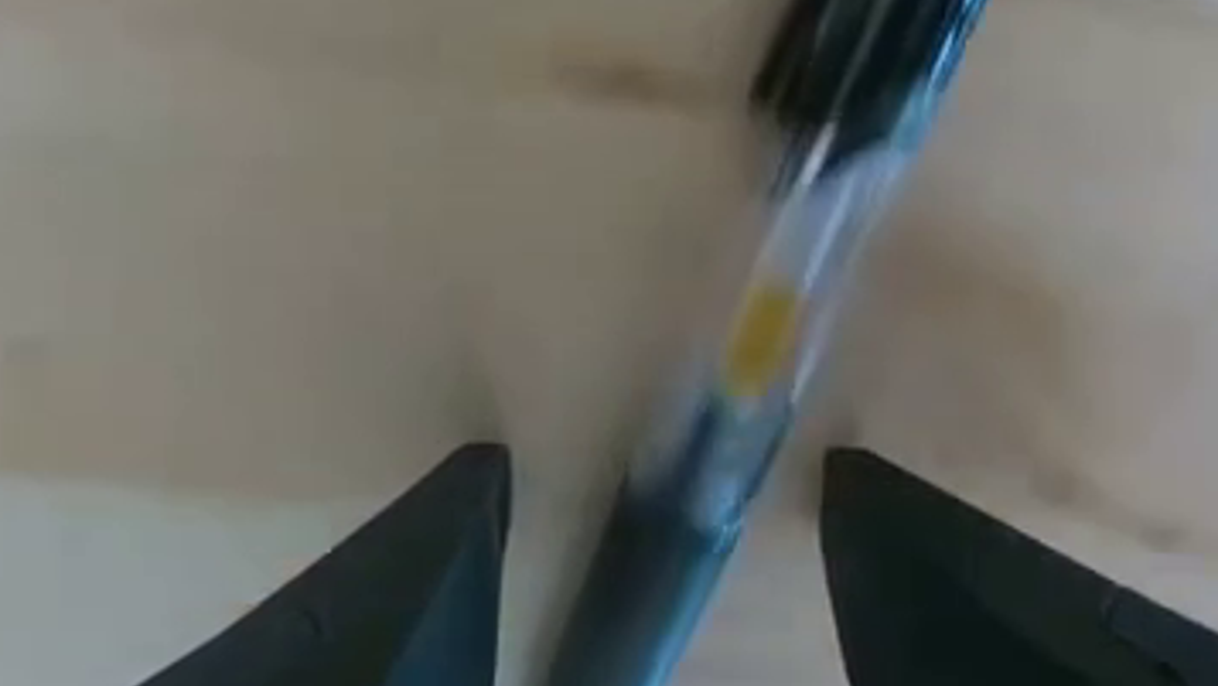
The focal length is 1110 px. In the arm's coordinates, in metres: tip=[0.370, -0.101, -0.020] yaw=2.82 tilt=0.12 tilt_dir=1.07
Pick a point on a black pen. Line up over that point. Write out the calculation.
Black pen: at (823, 192)
Where the gripper would land: (658, 486)
Offset right in the picture ≈ 0.012 m
Offset up in the picture ≈ 0.034 m
Picture right, in the arm's axes = (cos(yaw), sin(yaw)) = (cos(2.82), sin(2.82)) = (-0.949, 0.316)
Picture up, in the arm's axes = (-sin(yaw), cos(yaw)) = (-0.316, -0.949)
Move = offset right × picture right + offset up × picture up = 0.012 × (-0.949, 0.316) + 0.034 × (-0.316, -0.949) = (-0.022, -0.028) m
Target = tip + move = (0.370, -0.101) + (-0.022, -0.028) = (0.348, -0.129) m
Length of the move = √((-0.022)² + (-0.028)²) = 0.036 m
Lined up already (within 0.02 m)? 0.036 ≥ 0.02, so no
